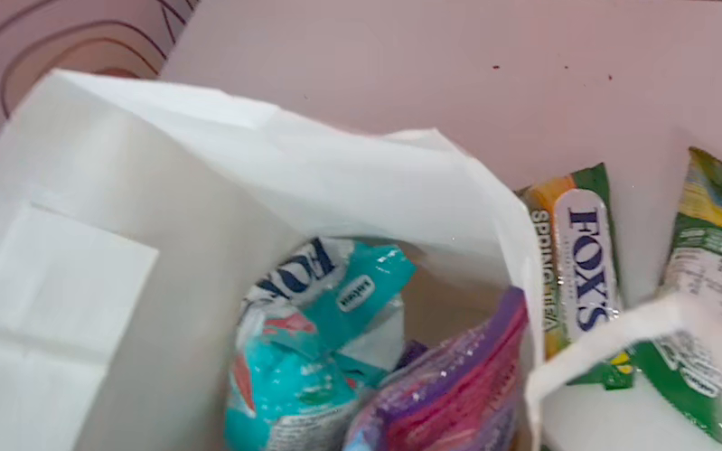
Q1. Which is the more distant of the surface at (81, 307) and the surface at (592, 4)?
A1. the surface at (592, 4)

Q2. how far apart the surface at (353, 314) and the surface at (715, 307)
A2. Around 19.6 cm.

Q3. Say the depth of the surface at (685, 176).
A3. Around 38.4 cm.

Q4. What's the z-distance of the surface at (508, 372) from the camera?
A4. 17.3 cm, roughly.

